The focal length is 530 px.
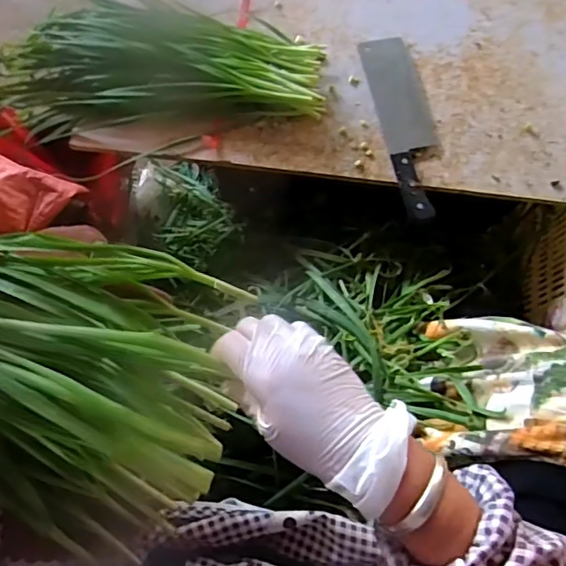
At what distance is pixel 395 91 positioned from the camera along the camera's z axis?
2.355ft

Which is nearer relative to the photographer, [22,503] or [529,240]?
[22,503]

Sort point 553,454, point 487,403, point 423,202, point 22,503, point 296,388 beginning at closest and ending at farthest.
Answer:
point 296,388 → point 22,503 → point 553,454 → point 487,403 → point 423,202

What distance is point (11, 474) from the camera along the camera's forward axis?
38.4cm

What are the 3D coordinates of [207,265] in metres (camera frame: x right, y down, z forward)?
(-0.116, -0.027, 0.809)

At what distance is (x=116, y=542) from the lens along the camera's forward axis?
1.402 ft

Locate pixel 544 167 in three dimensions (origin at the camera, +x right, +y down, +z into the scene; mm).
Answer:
(341, -151, 708)

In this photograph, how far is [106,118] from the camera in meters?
0.698

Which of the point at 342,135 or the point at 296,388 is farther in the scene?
the point at 342,135

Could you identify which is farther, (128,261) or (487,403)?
(487,403)

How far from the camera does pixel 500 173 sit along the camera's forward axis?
0.705 m

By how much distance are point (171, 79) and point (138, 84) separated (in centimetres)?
4.7

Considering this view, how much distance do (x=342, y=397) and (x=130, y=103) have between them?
52.5 centimetres

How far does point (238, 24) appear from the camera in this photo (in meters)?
0.728

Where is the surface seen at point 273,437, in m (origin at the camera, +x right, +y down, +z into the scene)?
(-0.006, 0.098, 0.339)

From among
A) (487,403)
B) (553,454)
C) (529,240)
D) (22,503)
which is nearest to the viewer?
(22,503)

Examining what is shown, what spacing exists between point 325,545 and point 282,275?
359 millimetres

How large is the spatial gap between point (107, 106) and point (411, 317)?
48.0 cm

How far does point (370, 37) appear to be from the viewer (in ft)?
2.449

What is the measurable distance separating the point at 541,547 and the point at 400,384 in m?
0.283

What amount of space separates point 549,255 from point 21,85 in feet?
2.604

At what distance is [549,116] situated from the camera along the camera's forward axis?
2.367 ft

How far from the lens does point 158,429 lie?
1.168ft
